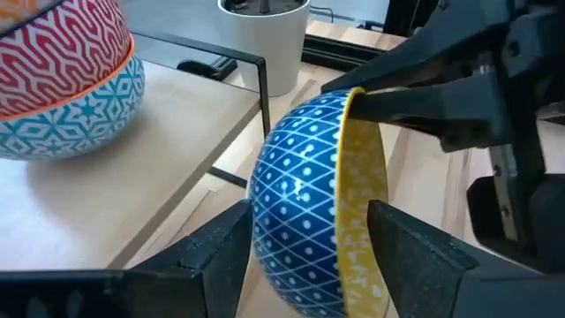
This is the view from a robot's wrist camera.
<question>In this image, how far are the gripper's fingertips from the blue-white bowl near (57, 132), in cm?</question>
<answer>Approx. 14.6 cm</answer>
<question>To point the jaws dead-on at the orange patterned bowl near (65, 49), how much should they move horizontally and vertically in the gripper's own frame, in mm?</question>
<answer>Left 116 mm / up 59 mm</answer>
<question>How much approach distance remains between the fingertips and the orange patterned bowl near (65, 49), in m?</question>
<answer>Approx. 0.050 m</answer>
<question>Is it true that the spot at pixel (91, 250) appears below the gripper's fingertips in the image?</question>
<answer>Yes</answer>
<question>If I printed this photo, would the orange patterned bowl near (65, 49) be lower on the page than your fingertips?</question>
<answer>No</answer>
